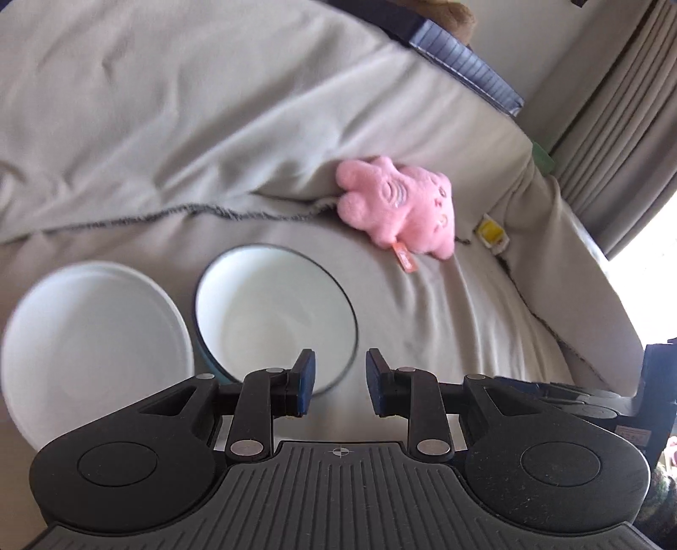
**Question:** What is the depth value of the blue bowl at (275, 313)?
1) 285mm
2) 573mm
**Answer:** 1

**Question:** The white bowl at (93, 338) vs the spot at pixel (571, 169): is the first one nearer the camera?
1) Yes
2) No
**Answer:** 1

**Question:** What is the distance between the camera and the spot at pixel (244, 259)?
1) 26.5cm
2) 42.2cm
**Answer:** 1

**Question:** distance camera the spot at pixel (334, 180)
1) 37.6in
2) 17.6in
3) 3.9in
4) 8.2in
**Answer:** 2

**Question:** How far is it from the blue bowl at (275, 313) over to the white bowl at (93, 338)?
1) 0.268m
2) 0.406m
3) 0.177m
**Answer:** 3

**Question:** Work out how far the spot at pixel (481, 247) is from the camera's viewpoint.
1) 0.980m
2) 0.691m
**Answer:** 2

